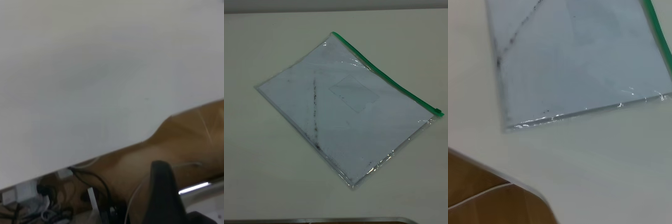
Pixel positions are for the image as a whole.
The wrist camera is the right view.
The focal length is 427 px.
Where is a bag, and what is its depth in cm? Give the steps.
Position in the image: (571, 26)
Opposite edges: (491, 40), (653, 10)
Apparent span = √((653 - 491)² + (40 - 10)²) = 165 px
Physical span ≈ 23.6 cm
Depth = focal length × physical span / apparent span = 427 × 23.6 / 165 = 61.1 cm
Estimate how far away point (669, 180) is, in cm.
49.4
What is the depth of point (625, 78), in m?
0.57
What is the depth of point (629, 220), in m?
0.47
